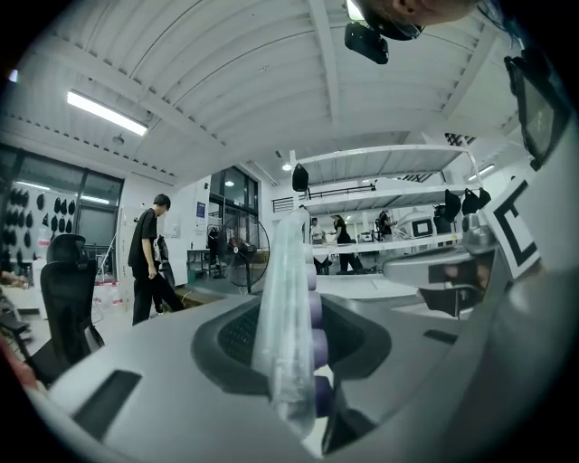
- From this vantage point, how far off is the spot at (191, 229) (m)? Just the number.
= 3.143
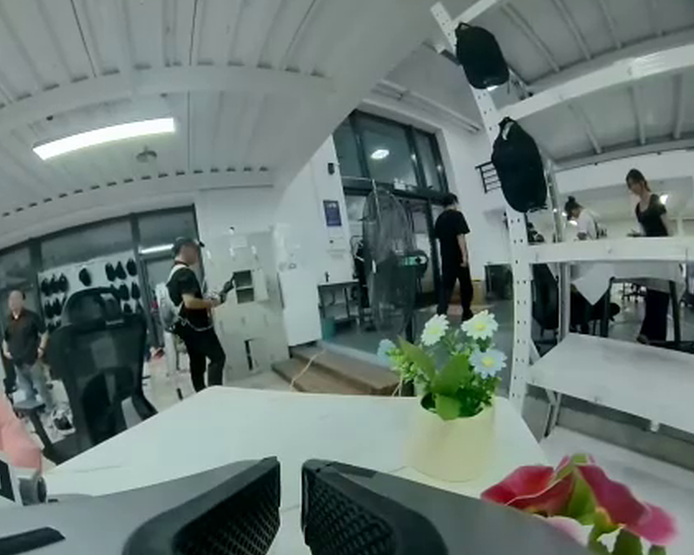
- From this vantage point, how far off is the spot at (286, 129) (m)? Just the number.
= 2.725
